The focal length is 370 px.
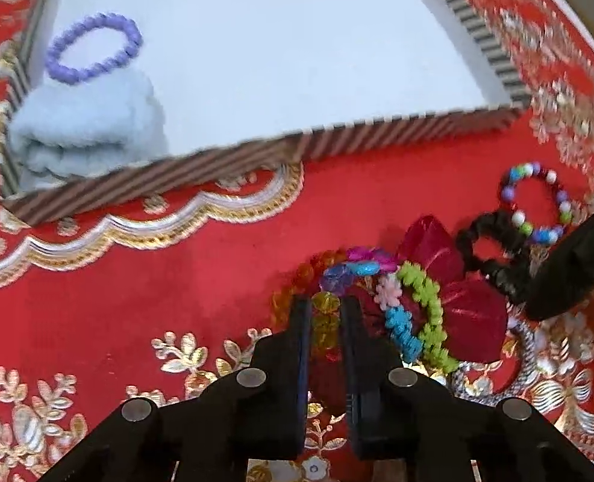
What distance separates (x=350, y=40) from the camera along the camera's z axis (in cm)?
24.1

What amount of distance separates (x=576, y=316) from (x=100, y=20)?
406 mm

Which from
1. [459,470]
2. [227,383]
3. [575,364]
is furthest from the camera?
[575,364]

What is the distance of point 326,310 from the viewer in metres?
0.16

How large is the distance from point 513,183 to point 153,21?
0.923 feet

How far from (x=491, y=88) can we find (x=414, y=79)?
6.6 centimetres

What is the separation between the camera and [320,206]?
0.655 feet

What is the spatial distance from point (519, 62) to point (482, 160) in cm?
15.3

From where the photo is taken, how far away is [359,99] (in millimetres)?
224

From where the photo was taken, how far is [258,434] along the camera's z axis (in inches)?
2.77

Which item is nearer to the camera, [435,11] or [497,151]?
[497,151]

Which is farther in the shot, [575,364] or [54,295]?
[575,364]

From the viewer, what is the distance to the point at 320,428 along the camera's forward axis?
0.540 ft

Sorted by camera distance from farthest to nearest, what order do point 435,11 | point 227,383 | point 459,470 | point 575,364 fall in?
point 435,11 → point 575,364 → point 227,383 → point 459,470

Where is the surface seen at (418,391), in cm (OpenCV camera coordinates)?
(2.7, 3.4, 7.6)

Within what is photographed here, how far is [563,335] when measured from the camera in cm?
20.1

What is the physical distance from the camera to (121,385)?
0.15m

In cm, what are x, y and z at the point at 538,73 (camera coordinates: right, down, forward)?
(23.9, -16.5, 28.4)

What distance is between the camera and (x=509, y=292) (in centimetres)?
17.0

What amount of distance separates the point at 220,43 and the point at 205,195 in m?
0.11

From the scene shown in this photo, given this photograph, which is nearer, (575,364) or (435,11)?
(575,364)

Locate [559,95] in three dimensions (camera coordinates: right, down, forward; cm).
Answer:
(26.1, -14.2, 28.1)

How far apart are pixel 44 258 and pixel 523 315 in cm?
28.3
